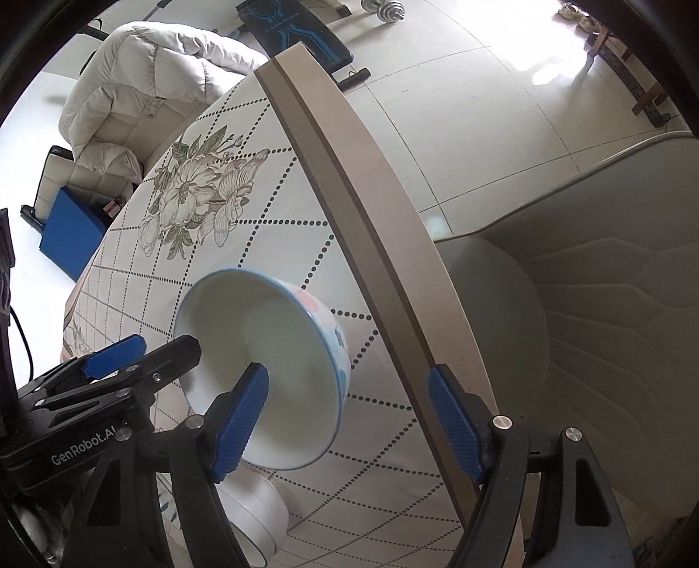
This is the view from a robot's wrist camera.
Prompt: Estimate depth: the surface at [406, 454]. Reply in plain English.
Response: Seen from the camera, the surface at [406, 454] lies at a depth of 170 mm.

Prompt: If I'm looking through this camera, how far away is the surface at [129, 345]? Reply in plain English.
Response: Looking through the camera, the surface at [129, 345] is about 152 mm away.

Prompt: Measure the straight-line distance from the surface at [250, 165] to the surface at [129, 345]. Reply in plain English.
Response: Between the surface at [250, 165] and the surface at [129, 345], the distance is 171 mm.

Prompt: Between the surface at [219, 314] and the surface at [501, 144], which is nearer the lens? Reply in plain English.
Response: Checking the surface at [501, 144] against the surface at [219, 314], the one with less depth is the surface at [219, 314].

